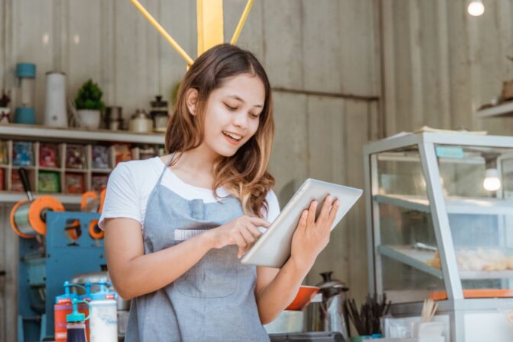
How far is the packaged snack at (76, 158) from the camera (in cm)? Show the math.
Edges: (75, 144), (75, 169)
Real size ≈ 18.1 cm
Size in pixels = 169 - 144 = 25 px
Focal length ≈ 1040 px
Depth = focal length · real size / size in pixels = 1040 · 18.1 / 25 = 753.0 cm
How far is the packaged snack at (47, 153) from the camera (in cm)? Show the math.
Edges: (48, 143), (48, 167)
Real size ≈ 17.6 cm
Size in pixels = 167 - 143 = 24 px
Depth = focal length · real size / size in pixels = 1040 · 17.6 / 24 = 762.7 cm
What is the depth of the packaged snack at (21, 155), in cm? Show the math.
Edges: (23, 141), (23, 166)
Real size ≈ 17.9 cm
Size in pixels = 166 - 141 = 25 px
Depth = focal length · real size / size in pixels = 1040 · 17.9 / 25 = 744.6 cm
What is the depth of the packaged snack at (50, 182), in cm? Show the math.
Edges: (38, 183), (60, 183)
Real size ≈ 16.3 cm
Size in pixels = 60 - 38 = 22 px
Depth = focal length · real size / size in pixels = 1040 · 16.3 / 22 = 770.5 cm
